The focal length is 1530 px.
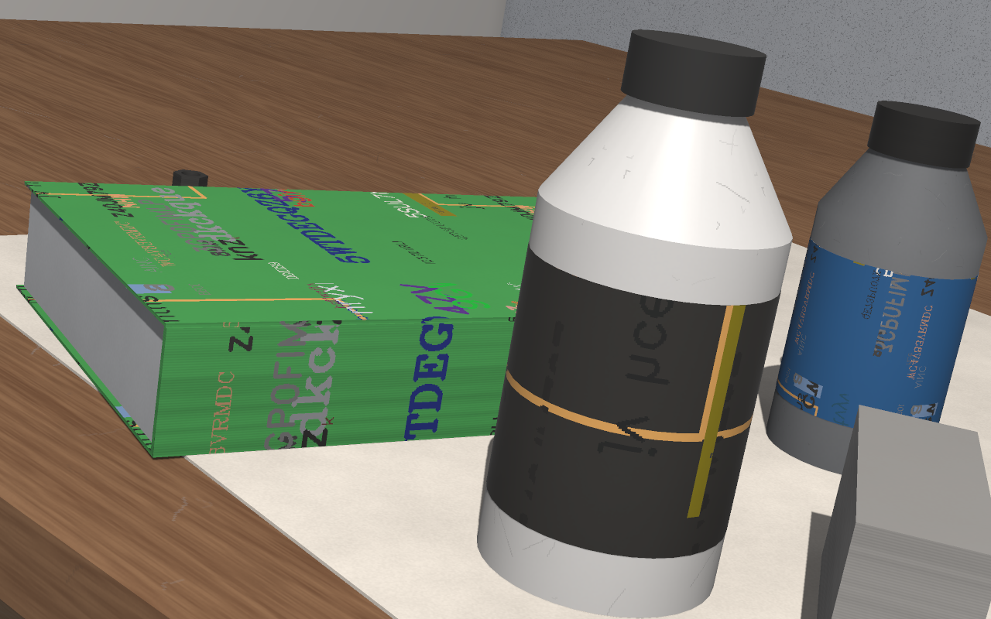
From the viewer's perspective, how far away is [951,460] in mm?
354

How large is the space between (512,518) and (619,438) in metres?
0.035

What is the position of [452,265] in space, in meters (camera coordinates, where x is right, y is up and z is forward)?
(-0.013, 0.014, 0.471)

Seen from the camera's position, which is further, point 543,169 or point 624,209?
point 543,169

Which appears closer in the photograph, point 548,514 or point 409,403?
point 548,514

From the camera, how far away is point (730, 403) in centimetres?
33.6

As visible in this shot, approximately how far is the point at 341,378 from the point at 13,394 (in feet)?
0.292

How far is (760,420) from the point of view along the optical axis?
489 millimetres

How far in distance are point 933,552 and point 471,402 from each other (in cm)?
15.7

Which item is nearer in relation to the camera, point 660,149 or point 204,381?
point 660,149

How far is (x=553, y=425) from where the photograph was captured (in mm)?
337

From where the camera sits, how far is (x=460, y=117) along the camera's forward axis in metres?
0.946

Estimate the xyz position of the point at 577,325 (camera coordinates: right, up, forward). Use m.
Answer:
(0.018, -0.003, 0.329)

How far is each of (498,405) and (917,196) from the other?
0.133 meters

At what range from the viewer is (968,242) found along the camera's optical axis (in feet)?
1.434

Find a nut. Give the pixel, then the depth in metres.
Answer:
(190, 178), 0.651 metres

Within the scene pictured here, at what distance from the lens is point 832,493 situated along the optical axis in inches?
17.25

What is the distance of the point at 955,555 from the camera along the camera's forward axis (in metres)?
0.305
